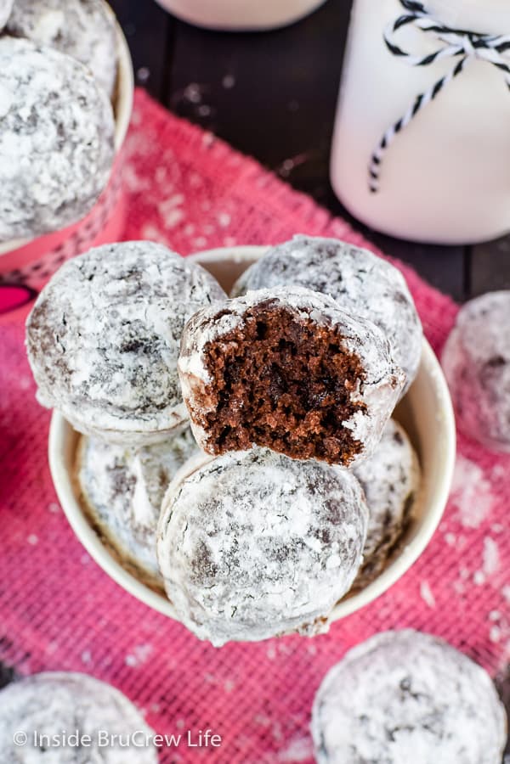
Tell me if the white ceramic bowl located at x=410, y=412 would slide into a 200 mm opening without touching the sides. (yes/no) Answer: yes
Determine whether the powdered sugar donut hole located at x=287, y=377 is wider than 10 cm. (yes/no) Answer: no
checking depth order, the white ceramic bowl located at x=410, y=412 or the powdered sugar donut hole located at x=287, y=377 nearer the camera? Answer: powdered sugar donut hole
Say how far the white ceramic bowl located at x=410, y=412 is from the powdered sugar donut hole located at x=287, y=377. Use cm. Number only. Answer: 7.2
